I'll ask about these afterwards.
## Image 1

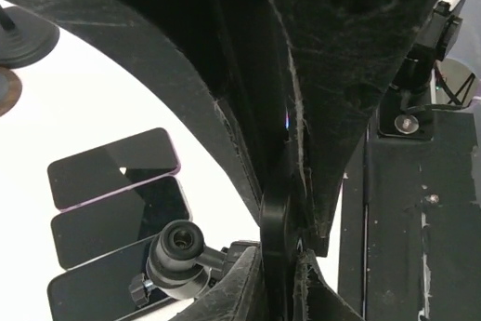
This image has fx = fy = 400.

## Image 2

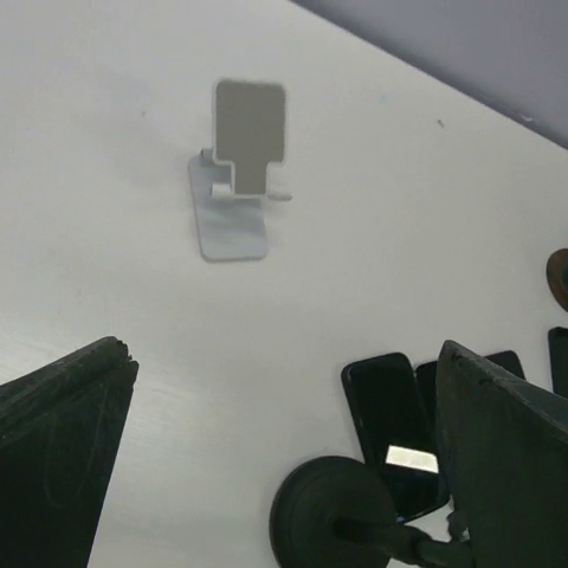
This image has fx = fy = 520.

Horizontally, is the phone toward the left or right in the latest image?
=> right
